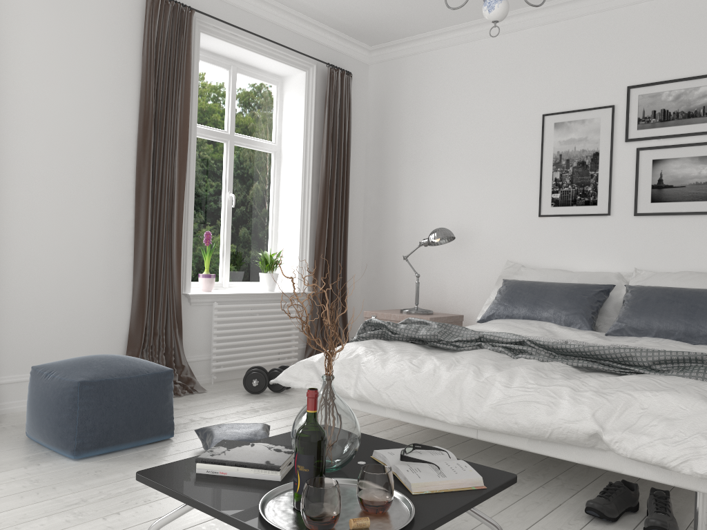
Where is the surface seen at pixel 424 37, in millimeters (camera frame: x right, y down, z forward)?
(637, -2049, 5515)

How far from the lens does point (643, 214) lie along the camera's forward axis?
14.2 feet

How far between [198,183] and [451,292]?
7.62ft

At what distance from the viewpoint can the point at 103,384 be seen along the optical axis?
112 inches

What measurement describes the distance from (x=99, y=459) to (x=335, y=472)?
1.49 meters

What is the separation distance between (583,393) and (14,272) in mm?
3130

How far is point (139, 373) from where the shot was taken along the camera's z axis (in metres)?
3.00

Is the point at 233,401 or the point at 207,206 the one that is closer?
the point at 233,401

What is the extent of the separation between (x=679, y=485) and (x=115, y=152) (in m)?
3.61

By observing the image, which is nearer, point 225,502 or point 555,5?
point 225,502

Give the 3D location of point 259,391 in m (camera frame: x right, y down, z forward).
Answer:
(-0.66, 0.89, 4.29)

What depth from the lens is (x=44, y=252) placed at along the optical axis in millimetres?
3686

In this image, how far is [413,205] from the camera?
562 cm

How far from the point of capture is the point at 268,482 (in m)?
1.73

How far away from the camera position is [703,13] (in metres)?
4.14

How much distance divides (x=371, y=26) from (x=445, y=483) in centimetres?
455

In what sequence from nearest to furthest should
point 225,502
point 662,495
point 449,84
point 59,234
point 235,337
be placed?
point 225,502 < point 662,495 < point 59,234 < point 235,337 < point 449,84

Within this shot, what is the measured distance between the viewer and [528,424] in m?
2.37

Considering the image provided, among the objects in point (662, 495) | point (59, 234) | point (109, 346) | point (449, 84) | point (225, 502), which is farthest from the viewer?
point (449, 84)

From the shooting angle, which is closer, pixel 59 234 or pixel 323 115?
pixel 59 234

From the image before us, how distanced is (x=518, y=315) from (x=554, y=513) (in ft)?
6.44

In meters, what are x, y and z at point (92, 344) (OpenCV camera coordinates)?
(-1.68, 0.51, 3.93)

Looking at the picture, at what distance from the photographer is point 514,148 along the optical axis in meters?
4.99
